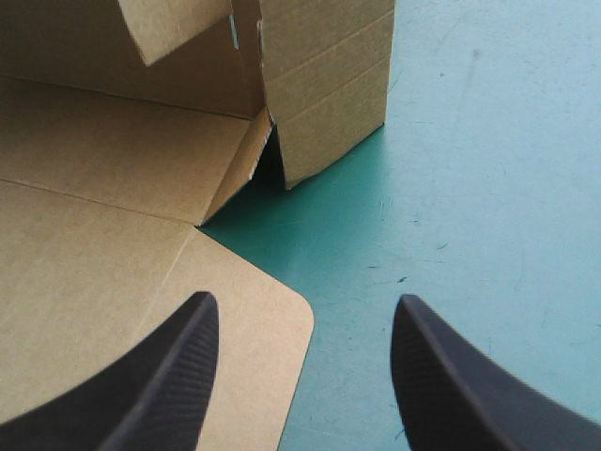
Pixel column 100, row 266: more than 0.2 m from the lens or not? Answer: Yes
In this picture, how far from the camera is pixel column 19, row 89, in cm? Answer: 40.9 cm
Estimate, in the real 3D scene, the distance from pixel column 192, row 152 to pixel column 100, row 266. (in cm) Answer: 10.4 cm
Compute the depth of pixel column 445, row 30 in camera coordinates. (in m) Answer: 0.401 m
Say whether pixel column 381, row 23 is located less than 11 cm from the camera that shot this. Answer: No
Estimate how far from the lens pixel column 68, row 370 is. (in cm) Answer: 26.3 cm
